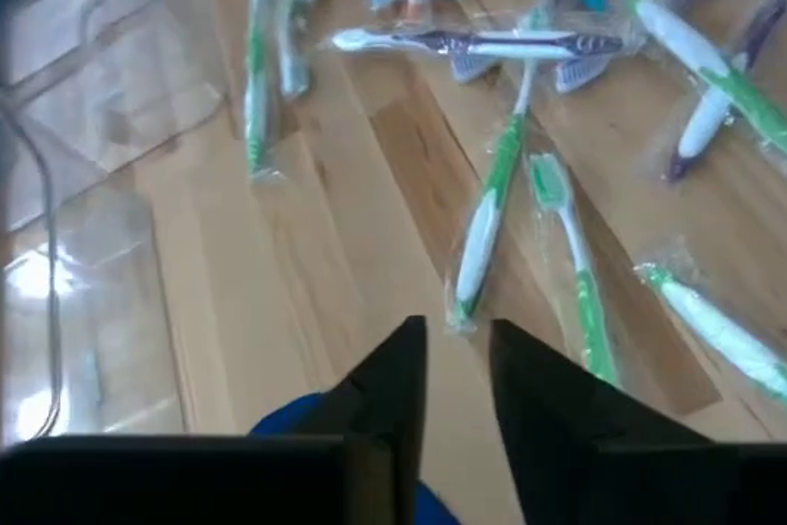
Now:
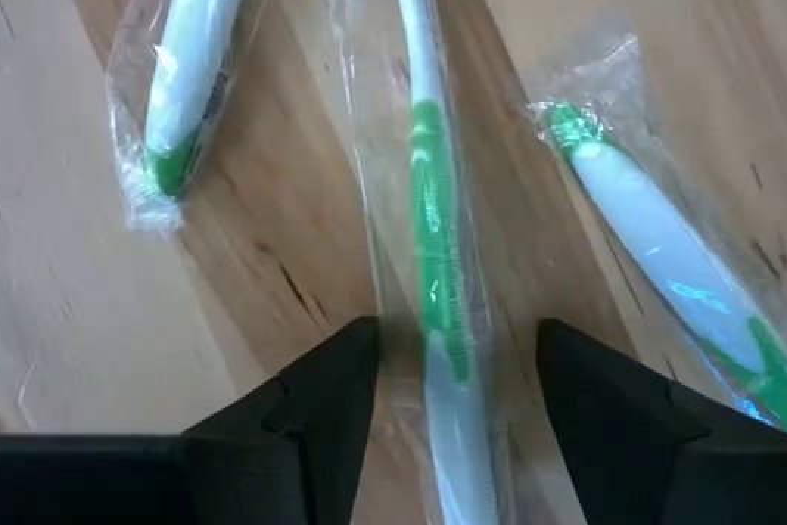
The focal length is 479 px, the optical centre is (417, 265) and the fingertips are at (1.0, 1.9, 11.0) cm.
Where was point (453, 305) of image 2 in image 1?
[606, 361]
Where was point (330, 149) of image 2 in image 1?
[539, 295]
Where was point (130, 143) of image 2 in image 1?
[451, 297]
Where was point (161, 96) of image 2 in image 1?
[464, 277]
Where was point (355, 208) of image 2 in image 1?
[553, 323]
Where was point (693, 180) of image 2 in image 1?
[732, 297]
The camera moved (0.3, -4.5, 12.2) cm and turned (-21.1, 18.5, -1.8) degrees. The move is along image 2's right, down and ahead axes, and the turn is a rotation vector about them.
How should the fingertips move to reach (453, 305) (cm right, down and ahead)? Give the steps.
Same point in image 1: (606, 361)
Lens distortion: small
Without the rotation = (606, 361) rotated by (21.1, -18.5, 1.8) degrees = (440, 184)
Shift in y = 184 − 305 = -121 px
Pixels from centre = 184 − 265 = -81 px
Depth = (focal length × move down − pixels from centre × move ahead) ÷ shift = (479 × (-4.5) − (-81) × 12.2) ÷ (-121) = (-2155.5 − (-988.2)) ÷ (-121) = -1167.3 ÷ (-121) = 9.6 cm
Right of the camera = (x − centre x) × depth ÷ focal length = (453 − 417) × 9.6 ÷ 479 = 0.7 cm
Down from the camera = (y − centre y) × depth ÷ focal length = (305 − 265) × 9.6 ÷ 479 = 0.8 cm
From the fingertips = (right, down, depth) − fingertips = (0.7, 0.8, 9.6) − (1.0, 1.9, 11.0) = (-0.3, -1.1, -1.4) cm
Would the fingertips close on that exact spot? maybe
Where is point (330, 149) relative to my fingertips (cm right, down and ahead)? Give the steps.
Same point in image 1: (539, 295)
Lens distortion: small
Without the rotation = (539, 295) rotated by (21.1, -18.5, 1.8) degrees = (384, 115)
Shift in x = 384 − 330 = 54 px
Pixels from centre = 384 − 417 = -33 px
Depth = (focal length × move right − pixels from centre × move ahead) ÷ shift = (479 × 0.3 − (-33) × 12.2) ÷ 54 = (143.7 − (-402.6)) ÷ 54 = 546.3 ÷ 54 = 10.1 cm
Right of the camera = (x − centre x) × depth ÷ focal length = (330 − 417) × 10.1 ÷ 479 = -1.8 cm
Down from the camera = (y − centre y) × depth ÷ focal length = (149 − 265) × 10.1 ÷ 479 = -2.4 cm
From the fingertips = (right, down, depth) − fingertips = (-1.8, -2.4, 10.1) − (1.0, 1.9, 11.0) = (-2.8, -4.3, -0.9) cm
Would the fingertips close on that exact spot? no
